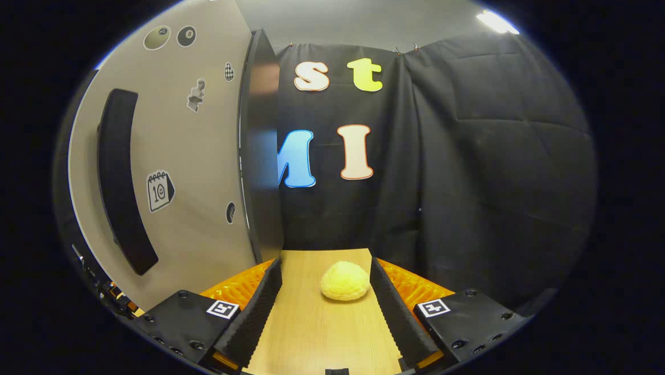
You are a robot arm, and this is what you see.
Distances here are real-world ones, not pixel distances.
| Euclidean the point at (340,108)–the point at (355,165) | 32 centimetres |
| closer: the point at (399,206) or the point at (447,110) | The point at (447,110) |
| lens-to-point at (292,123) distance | 76 centimetres |
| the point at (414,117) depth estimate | 79 centimetres |
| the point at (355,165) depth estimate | 84 centimetres |
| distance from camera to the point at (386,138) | 85 centimetres |
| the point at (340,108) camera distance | 79 centimetres |
